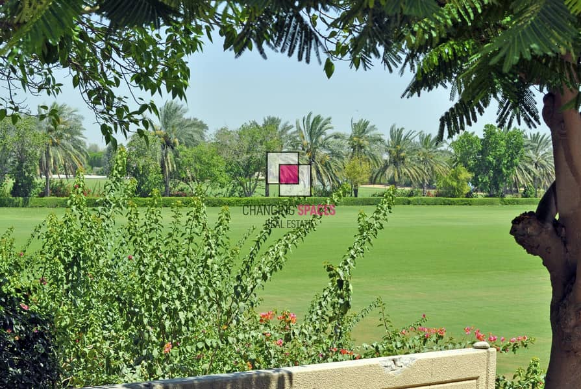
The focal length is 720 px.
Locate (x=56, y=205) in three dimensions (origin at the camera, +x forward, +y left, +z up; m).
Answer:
(49.62, 16.21, -0.79)

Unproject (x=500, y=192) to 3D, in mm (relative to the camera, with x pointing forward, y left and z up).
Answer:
(75188, -22101, 239)

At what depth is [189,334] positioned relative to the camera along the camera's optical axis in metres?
5.16

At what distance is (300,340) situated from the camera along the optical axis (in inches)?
211

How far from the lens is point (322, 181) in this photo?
6353 centimetres

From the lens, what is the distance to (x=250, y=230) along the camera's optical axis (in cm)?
645

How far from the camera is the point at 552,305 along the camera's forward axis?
5090 mm

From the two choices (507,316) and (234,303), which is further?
(507,316)

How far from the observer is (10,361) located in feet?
13.0

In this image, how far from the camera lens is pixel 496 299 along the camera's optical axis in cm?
1233

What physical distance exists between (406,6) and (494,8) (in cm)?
122

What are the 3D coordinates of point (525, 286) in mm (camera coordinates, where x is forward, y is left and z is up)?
(14195, -4662, -1822)

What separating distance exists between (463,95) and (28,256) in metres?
6.17

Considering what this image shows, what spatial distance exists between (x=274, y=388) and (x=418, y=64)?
79.9 inches

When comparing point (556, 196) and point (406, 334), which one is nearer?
point (556, 196)

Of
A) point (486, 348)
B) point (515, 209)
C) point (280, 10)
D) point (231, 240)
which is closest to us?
point (280, 10)

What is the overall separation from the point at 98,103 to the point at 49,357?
119 inches

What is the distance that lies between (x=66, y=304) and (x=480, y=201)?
60567 mm

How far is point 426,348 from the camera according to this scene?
5953 millimetres

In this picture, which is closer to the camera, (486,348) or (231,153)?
(486,348)

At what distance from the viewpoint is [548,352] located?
26.5 ft

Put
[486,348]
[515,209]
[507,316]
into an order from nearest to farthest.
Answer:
[486,348], [507,316], [515,209]

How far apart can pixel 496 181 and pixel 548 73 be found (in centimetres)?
7517
